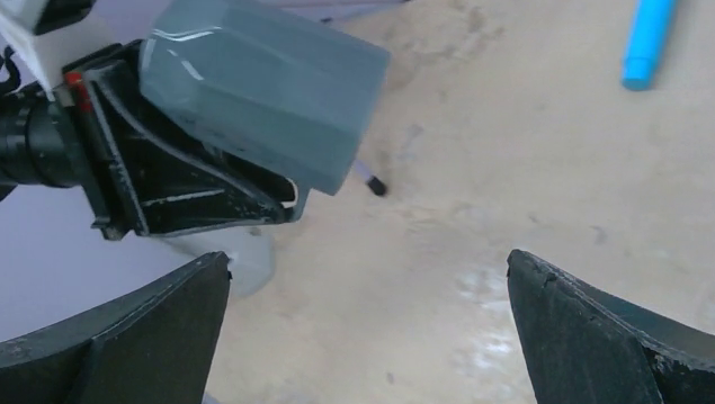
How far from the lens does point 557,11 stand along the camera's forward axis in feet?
1.896

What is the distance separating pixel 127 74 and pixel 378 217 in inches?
17.51

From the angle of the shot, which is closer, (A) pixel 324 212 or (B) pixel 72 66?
(B) pixel 72 66

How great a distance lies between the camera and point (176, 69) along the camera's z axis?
225 millimetres

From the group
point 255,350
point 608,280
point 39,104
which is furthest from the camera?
point 255,350

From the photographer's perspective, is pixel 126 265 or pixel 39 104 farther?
pixel 126 265

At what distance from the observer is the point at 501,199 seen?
1.749 ft

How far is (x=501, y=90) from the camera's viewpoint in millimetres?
592

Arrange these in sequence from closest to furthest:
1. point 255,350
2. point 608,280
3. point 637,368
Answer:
point 637,368 → point 608,280 → point 255,350

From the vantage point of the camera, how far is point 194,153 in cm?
26.7

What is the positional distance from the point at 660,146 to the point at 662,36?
0.110 metres

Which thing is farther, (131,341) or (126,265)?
(126,265)

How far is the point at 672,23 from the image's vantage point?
470 mm

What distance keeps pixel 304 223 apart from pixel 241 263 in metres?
0.115

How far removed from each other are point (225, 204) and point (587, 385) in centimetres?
22.8

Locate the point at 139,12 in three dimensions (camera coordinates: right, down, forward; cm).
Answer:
(-36.0, -31.2, 80.9)

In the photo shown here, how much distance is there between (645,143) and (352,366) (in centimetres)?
40.2

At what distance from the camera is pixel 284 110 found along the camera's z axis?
22.8 centimetres

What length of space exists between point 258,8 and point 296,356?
21.03 inches

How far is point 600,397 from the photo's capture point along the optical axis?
0.090 meters

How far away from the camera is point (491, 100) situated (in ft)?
1.963

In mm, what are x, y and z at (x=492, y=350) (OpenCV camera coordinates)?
(133, 146, 475)

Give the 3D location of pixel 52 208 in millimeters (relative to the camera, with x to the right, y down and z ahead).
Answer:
(-467, 10, 754)
